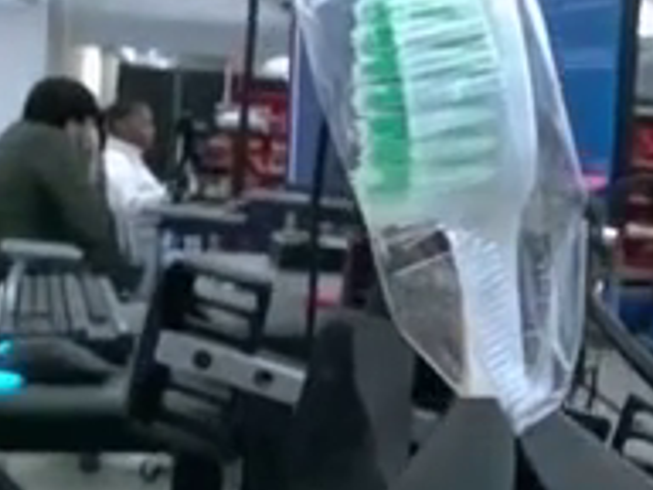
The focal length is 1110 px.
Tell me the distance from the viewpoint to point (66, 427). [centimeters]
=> 106.1 cm.
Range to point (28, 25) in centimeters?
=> 495.6 cm.
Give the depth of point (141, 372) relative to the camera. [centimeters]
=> 35.2 cm.
